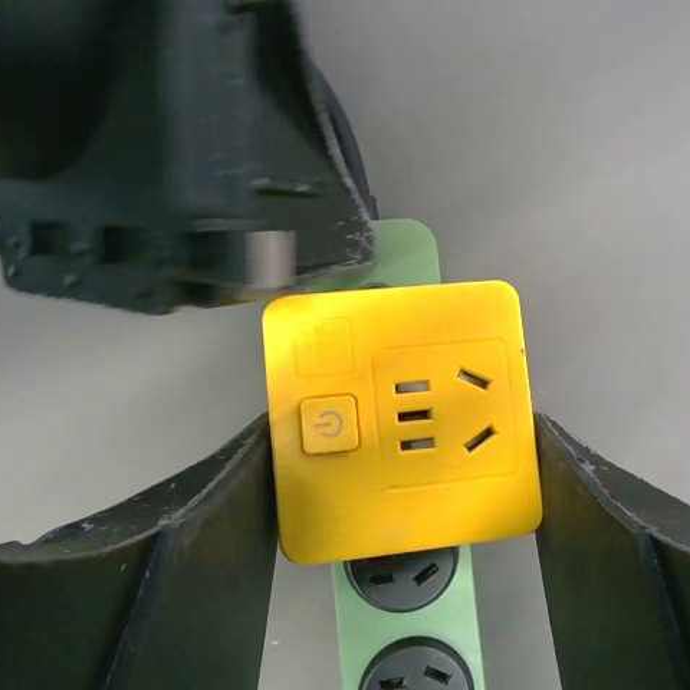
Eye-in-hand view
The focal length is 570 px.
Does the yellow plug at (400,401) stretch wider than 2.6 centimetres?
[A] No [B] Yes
B
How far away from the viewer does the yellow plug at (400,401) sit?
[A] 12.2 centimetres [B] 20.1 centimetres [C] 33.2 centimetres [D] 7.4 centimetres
A
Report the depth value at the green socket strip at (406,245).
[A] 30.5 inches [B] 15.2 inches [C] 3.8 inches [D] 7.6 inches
D
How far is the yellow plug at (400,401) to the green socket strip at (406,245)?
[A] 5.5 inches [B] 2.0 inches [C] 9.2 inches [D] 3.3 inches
D
